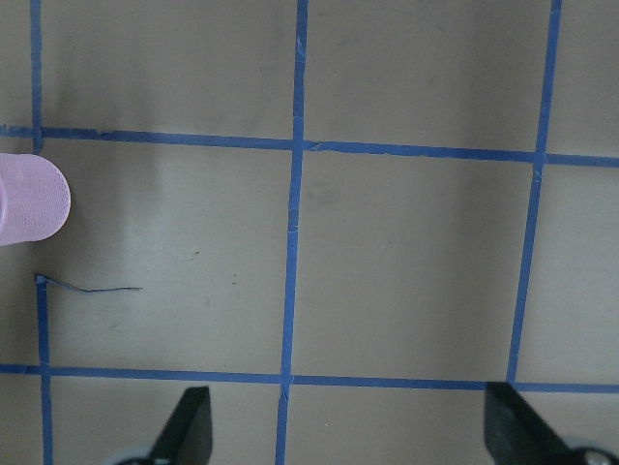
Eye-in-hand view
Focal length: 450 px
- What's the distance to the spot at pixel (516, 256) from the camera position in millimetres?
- approx. 457 millimeters
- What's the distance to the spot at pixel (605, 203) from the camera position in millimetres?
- approx. 451 millimeters
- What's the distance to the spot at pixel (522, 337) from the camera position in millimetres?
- approx. 470 millimeters
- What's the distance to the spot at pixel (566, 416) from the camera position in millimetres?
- approx. 485 millimeters
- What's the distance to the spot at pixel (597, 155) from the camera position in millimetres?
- approx. 443 millimeters
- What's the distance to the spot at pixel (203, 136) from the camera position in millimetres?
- approx. 429 millimeters
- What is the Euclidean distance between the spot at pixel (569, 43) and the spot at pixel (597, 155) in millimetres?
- approx. 112 millimeters
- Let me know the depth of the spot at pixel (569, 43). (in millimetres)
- approx. 426 millimeters
